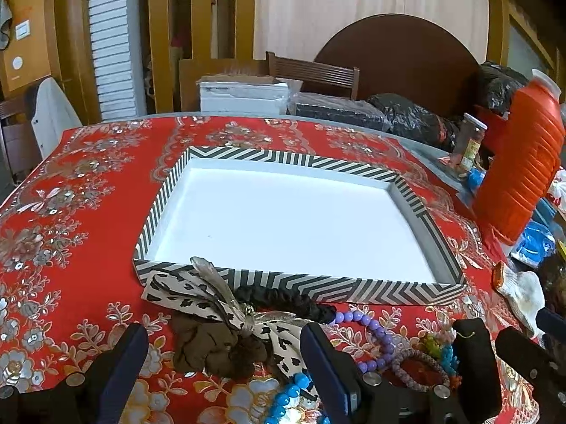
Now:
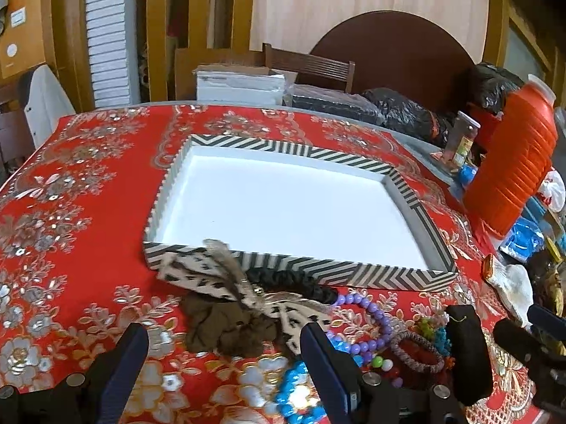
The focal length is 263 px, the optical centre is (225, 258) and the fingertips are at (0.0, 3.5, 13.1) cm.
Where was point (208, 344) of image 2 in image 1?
[195, 365]
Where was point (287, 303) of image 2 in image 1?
[279, 324]
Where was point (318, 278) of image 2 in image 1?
[314, 296]
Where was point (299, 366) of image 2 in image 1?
[291, 389]
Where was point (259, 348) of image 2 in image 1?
[249, 369]
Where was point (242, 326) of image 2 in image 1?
[230, 347]
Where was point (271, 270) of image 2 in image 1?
[263, 288]
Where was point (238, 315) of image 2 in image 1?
[225, 336]
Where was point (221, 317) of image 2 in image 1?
[207, 338]
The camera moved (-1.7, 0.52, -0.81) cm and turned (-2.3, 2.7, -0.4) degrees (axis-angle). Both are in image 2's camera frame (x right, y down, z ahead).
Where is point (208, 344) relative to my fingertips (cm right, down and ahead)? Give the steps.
Match in image 1: (195, 365)
Lens distortion: small
Corrected for the turn = (195, 365) rotated by (2.3, -2.7, 0.4) degrees = (182, 353)
Shift in x = 182 - 208 = -26 px
Pixels from centre = 182 - 225 = -43 px
Depth = (focal length * move right - pixels from centre * move ahead) / shift = (263 * (-1.7) - (-43) * (-0.81)) / (-26) = (-447.1 - 34.83) / (-26) = -481.93 / (-26) = 18.5 cm
Right of the camera ~ -1.2 cm
Down from the camera ~ 6.4 cm
From the fingertips = (right, down, depth) - fingertips = (-1.2, 6.4, 18.5) - (0.0, 3.5, 13.1) = (-1.2, 2.9, 5.4) cm
Between the fingers? no
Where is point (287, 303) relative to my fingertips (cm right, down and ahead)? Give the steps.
Match in image 1: (279, 324)
Lens distortion: small
Corrected for the turn = (279, 324) rotated by (2.3, -2.7, 0.4) degrees = (265, 313)
Shift in x = 265 - 287 = -22 px
Pixels from centre = 265 - 225 = 40 px
Depth = (focal length * move right - pixels from centre * move ahead) / shift = (263 * (-1.7) - 40 * (-0.81)) / (-22) = (-447.1 - (-32.4)) / (-22) = -414.7 / (-22) = 18.8 cm
Right of the camera ~ 4.6 cm
Down from the camera ~ 3.4 cm
From the fingertips = (right, down, depth) - fingertips = (4.6, 3.4, 18.8) - (0.0, 3.5, 13.1) = (4.6, -0.1, 5.7) cm
Between the fingers? no
